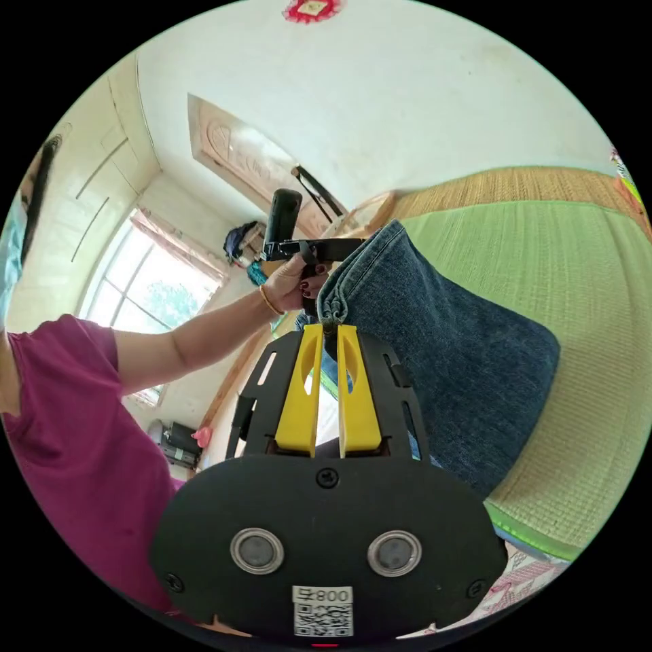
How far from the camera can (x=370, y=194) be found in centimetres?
107.1

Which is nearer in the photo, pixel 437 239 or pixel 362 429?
pixel 362 429

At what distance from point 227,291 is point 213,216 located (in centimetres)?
133.9

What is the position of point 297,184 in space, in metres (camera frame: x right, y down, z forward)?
(-0.290, -1.325, 1.427)

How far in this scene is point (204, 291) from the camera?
9.514 feet

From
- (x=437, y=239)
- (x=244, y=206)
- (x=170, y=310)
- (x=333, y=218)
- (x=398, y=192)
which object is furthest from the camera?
(x=170, y=310)

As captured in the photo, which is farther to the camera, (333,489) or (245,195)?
(245,195)

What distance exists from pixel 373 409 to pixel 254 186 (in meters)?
2.55

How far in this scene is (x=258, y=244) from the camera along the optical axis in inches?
89.41

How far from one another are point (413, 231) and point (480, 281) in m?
0.42

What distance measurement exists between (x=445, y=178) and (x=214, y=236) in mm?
3275

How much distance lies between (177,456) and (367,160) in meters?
5.58

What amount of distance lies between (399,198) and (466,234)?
0.68 meters

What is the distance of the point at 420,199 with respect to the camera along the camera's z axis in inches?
30.53

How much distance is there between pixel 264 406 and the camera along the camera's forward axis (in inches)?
2.73

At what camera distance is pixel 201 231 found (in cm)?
250.8

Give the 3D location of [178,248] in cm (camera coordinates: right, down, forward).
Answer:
(-246.5, -135.3, 239.6)

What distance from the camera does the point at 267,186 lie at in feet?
5.42

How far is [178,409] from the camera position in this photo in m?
3.03

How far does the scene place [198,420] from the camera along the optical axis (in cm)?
327.2

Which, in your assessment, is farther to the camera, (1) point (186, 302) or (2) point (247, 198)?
(1) point (186, 302)

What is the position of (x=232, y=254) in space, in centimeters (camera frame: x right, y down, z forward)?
(-125.1, -98.9, 218.6)

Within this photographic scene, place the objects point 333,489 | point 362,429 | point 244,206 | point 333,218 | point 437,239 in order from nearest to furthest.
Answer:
point 333,489, point 362,429, point 437,239, point 333,218, point 244,206
